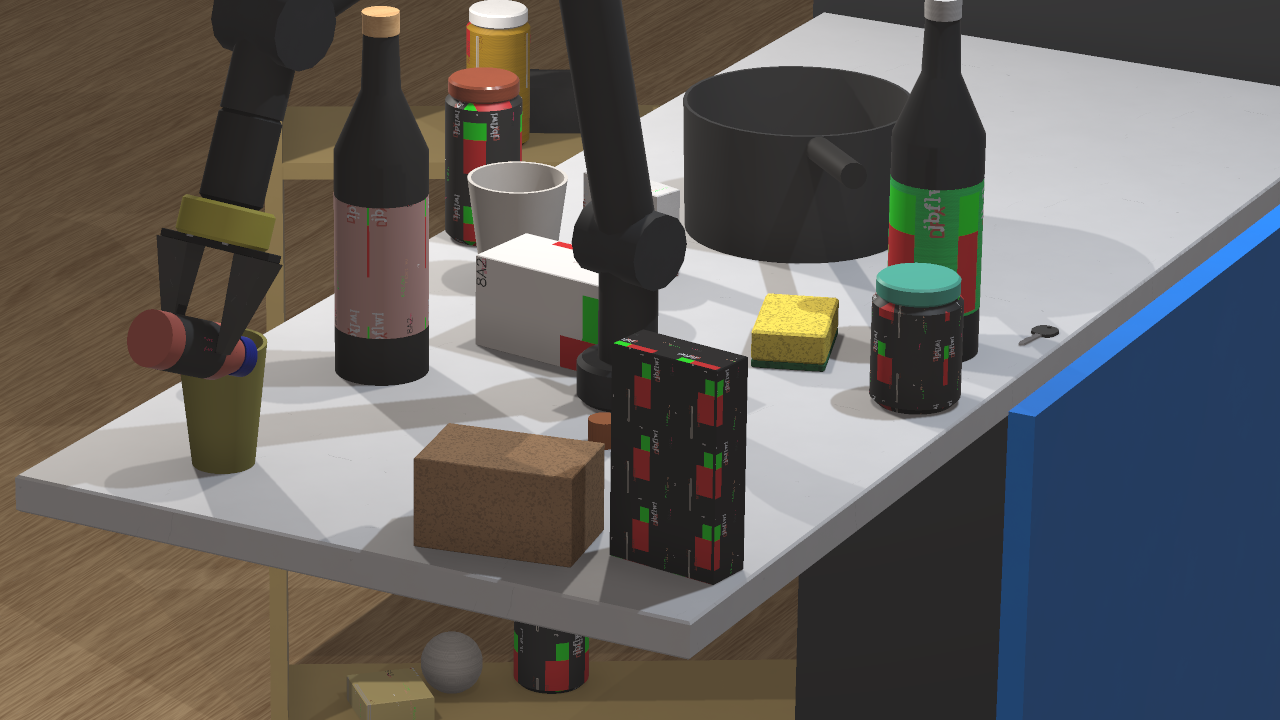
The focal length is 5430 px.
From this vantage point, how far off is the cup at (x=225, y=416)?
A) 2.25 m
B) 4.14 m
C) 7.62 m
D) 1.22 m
B
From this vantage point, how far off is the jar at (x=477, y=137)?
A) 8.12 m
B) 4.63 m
B
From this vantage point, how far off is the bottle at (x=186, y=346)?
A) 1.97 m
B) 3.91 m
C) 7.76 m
B
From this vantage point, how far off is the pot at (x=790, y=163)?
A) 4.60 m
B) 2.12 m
A
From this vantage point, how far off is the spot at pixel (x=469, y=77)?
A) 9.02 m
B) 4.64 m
B
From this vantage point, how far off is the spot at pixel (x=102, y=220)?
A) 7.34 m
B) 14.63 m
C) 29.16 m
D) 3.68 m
A
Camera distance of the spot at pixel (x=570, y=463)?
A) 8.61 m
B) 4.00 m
B
